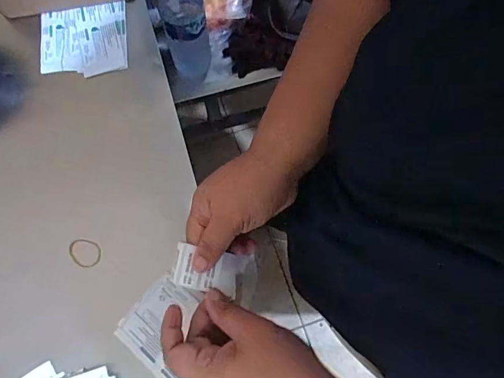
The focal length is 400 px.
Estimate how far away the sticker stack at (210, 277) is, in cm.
34.3
